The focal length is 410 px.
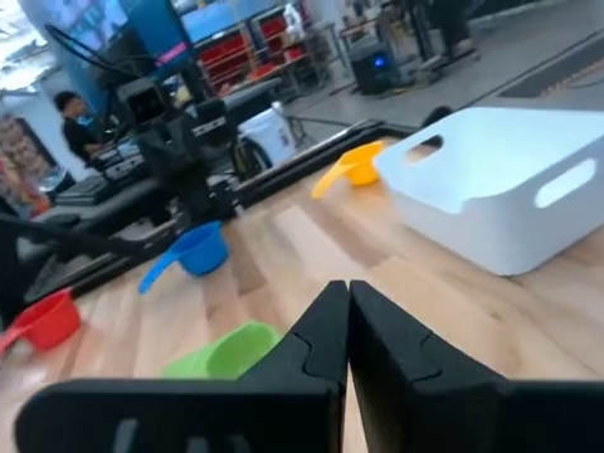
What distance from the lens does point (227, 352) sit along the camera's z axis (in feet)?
1.164

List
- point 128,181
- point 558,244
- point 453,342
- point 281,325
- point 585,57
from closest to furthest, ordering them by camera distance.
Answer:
point 453,342 → point 558,244 → point 281,325 → point 128,181 → point 585,57

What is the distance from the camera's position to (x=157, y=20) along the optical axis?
40.21 inches

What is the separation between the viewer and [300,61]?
5.546 m

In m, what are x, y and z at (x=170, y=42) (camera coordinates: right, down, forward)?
(-0.330, -0.463, 1.030)

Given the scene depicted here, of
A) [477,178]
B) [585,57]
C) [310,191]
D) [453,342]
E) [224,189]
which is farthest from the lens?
[585,57]

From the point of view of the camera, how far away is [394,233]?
46.2 cm

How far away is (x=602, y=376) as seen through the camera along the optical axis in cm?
22.7

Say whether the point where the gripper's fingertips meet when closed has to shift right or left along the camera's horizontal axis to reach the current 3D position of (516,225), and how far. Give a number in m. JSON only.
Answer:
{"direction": "right", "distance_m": 0.147}

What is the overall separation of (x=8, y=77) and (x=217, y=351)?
5.684m

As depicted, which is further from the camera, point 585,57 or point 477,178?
point 585,57

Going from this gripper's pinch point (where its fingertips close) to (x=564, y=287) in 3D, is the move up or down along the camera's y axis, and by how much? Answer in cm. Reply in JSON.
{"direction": "down", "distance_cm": 2.5}

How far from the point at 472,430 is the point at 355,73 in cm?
600.0

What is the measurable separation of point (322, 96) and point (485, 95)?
9.146 feet

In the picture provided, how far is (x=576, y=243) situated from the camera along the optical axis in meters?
0.327

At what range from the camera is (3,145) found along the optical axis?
14.835 ft

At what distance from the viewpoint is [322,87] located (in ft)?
19.170

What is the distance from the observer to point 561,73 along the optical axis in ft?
11.729

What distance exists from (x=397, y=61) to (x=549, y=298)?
5688 millimetres

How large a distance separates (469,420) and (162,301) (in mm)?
566

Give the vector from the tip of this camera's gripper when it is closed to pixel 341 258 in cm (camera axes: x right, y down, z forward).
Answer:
(3.2, 1.7, 35.3)

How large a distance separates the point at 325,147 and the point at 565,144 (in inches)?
20.08

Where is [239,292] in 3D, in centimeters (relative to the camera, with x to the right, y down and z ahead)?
(-7.5, 8.0, 49.2)

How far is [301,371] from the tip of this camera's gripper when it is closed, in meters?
0.050

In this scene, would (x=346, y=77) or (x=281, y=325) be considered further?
(x=346, y=77)

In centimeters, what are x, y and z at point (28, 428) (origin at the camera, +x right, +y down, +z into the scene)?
(-2.4, 1.7, 3.5)

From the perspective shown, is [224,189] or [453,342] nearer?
[453,342]
